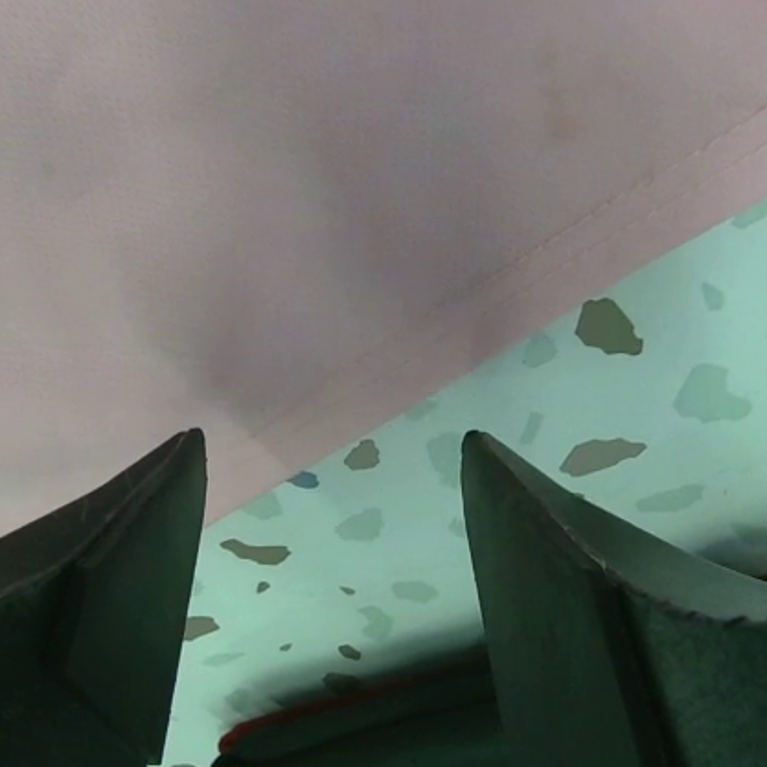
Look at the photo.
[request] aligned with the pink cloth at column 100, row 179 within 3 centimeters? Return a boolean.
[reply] false
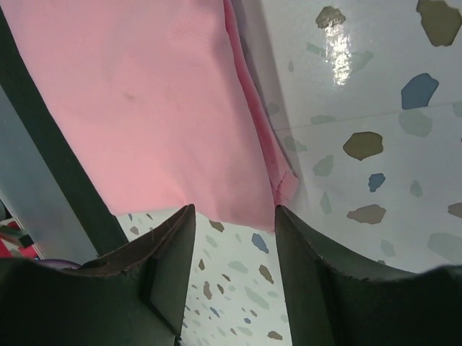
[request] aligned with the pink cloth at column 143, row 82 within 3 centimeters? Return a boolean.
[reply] false
